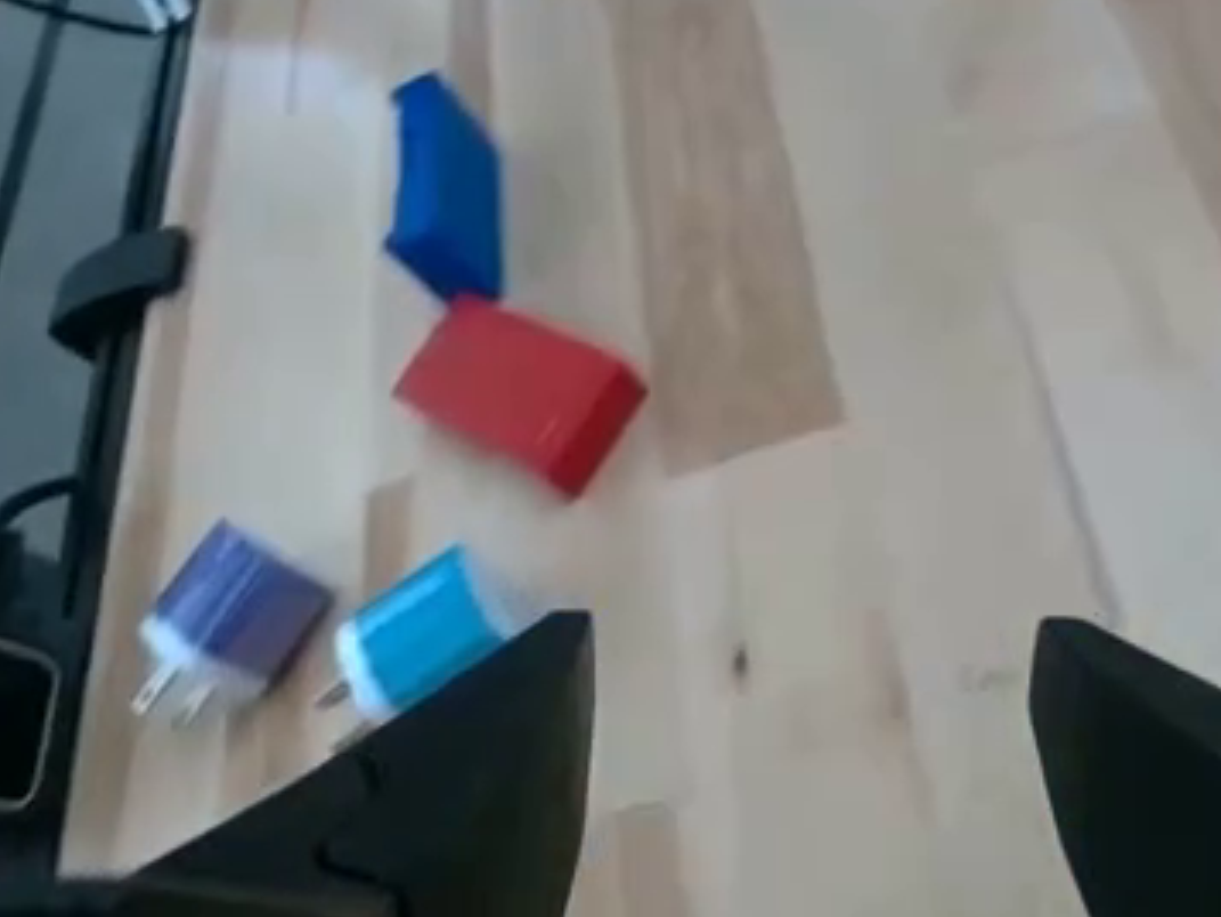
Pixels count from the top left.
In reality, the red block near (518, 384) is three centimetres wide.
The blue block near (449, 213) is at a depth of thirty centimetres.
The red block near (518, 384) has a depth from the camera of twenty-eight centimetres.
